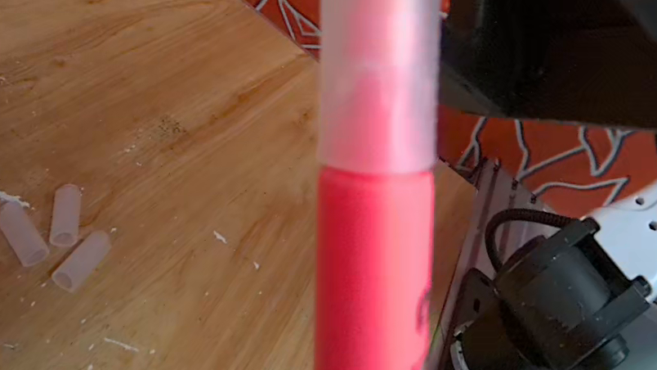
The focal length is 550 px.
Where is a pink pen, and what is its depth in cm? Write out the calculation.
Location: (354, 289)
Edges: (318, 231), (432, 233)
Apparent size = sqrt((432 - 318)^2 + (233 - 231)^2) = 114 px
True size ≈ 1.3 cm
Distance from the camera = focal length * true size / apparent size = 550 * 1.3 / 114 = 6.3 cm
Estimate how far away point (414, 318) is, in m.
0.07
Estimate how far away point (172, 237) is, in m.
0.39
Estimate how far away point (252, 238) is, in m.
0.42
